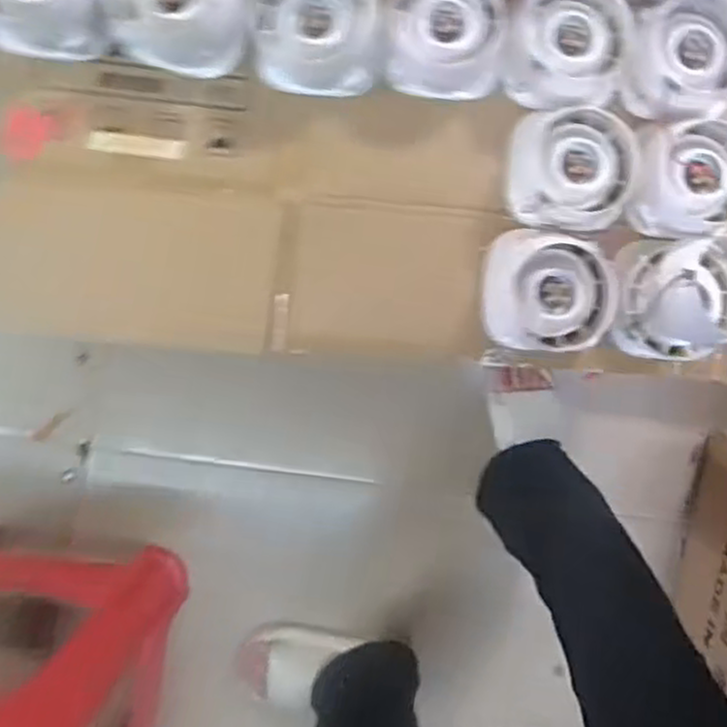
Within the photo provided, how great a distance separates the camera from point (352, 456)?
126.3 cm

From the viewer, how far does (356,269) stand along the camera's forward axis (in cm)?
82.6

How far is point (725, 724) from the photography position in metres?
0.60

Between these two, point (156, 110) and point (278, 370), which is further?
point (278, 370)

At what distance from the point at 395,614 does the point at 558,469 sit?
348mm

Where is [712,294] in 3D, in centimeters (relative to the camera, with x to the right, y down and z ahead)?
(39.0, -7.8, 78.2)

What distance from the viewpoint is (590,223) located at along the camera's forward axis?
31.07 inches

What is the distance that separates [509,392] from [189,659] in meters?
0.62

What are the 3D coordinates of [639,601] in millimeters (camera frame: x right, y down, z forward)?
(278, 225, 765)

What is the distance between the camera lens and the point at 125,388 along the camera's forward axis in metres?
1.22

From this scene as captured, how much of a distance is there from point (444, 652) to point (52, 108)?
0.91 m

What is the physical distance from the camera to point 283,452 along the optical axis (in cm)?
126.4

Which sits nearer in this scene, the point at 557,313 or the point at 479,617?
the point at 557,313

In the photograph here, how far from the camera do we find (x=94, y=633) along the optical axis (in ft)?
3.34

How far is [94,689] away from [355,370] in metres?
0.51

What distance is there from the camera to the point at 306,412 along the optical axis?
1.26 m

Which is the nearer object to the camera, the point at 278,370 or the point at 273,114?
the point at 273,114

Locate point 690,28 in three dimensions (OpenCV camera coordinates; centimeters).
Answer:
(35.9, -36.6, 72.1)

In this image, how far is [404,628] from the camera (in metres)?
1.23

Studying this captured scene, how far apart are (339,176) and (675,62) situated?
0.39 m

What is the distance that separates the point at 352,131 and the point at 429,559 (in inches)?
27.88
